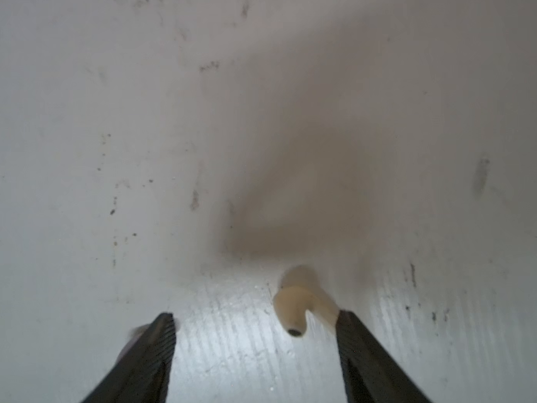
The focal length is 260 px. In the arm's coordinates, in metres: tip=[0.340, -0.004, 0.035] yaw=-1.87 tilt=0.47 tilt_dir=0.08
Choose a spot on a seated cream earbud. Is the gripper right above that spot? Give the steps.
Seated cream earbud: at (298, 297)
Going straight down, the gripper lands at: (263, 293)
Gap right in the image ≈ 0.016 m
Gap up in the image ≈ 0.001 m
Image right, in the arm's axes = (cos(yaw), sin(yaw)) = (cos(-1.87), sin(-1.87)) = (-0.295, -0.956)
Image up, in the arm's axes = (-sin(yaw), cos(yaw)) = (0.956, -0.295)
Move = gap right × image right + gap up × image up = 0.016 × (-0.295, -0.956) + 0.001 × (0.956, -0.295) = (-0.004, -0.016) m
Target = tip + move = (0.340, -0.004) + (-0.004, -0.016) = (0.336, -0.020) m
Distance to move = √((-0.004)² + (-0.016)²) = 0.016 m
Lined up (within 0.02 m)? 0.016 < 0.02, so yes
